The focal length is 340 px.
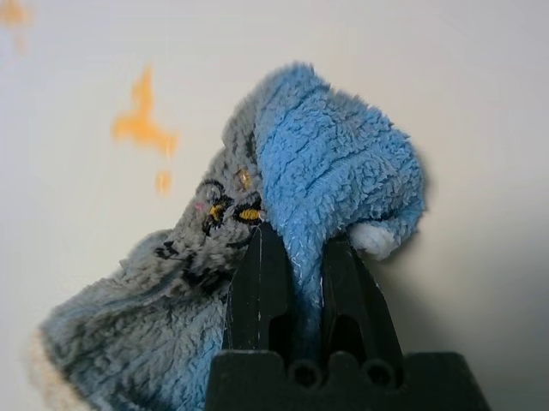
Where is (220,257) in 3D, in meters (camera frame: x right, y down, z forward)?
(-0.017, 0.018, 0.119)

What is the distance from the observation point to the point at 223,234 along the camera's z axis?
0.401 ft

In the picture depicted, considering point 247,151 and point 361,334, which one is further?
point 247,151

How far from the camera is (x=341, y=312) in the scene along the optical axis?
0.263 feet

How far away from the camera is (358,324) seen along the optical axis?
0.077 m

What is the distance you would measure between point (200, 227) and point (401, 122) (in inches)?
3.80

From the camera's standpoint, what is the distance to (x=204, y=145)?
0.175 metres

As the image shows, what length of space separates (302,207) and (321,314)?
0.031 meters

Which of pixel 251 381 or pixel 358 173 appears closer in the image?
pixel 251 381

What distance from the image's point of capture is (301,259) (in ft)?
0.319

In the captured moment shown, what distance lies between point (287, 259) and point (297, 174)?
0.091 ft

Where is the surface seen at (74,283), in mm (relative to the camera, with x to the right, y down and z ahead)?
(-96, 39, 165)

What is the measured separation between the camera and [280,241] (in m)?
0.102

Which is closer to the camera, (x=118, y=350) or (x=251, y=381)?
(x=251, y=381)

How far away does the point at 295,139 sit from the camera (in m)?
0.112

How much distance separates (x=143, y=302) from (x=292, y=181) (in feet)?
0.205

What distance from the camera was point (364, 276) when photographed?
0.091m

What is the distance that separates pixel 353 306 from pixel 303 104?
0.071 meters

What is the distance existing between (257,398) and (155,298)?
0.209 feet

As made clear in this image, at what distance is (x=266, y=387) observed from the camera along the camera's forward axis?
0.060m

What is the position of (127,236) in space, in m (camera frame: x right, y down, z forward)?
(-0.070, 0.016, 0.166)
